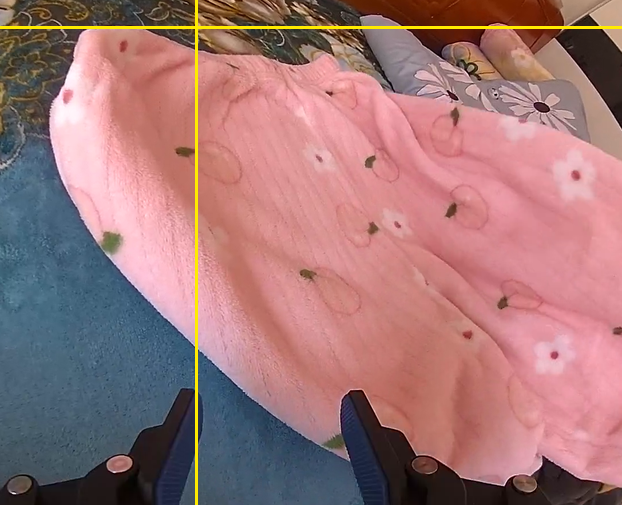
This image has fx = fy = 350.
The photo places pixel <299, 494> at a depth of 16.3 cm.
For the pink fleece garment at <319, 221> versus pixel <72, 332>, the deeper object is the pink fleece garment at <319, 221>.
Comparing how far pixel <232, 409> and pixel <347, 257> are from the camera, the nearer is pixel <232, 409>.
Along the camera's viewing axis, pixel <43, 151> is 15.4 cm out.
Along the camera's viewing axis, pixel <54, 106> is 13.4 cm out.
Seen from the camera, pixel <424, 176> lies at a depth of 33.4 cm.
